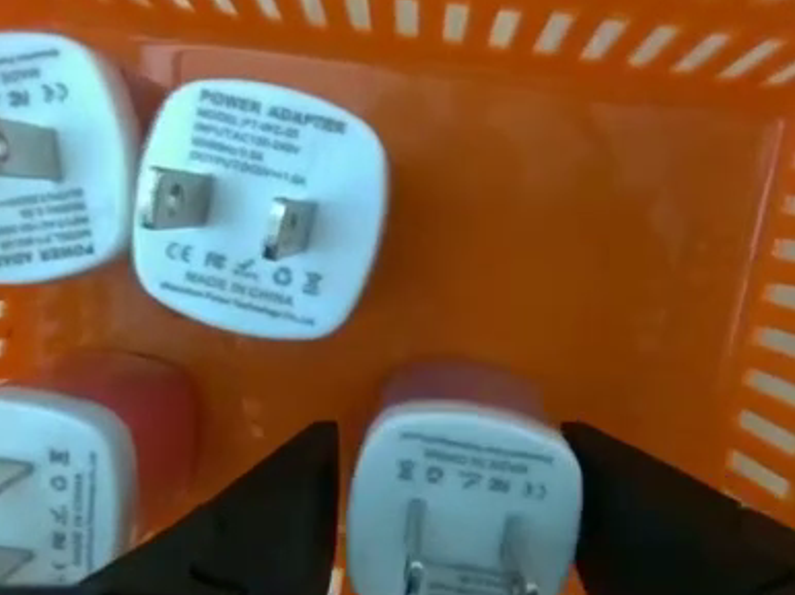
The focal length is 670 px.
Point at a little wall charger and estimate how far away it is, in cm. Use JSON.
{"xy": [262, 180], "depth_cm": 7.5}
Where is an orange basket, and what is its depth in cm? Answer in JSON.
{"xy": [711, 134], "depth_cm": 10.6}
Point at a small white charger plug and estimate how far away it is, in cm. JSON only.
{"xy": [1, 155], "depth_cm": 6.9}
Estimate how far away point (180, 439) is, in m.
0.107
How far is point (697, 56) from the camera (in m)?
0.092
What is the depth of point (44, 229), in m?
0.077
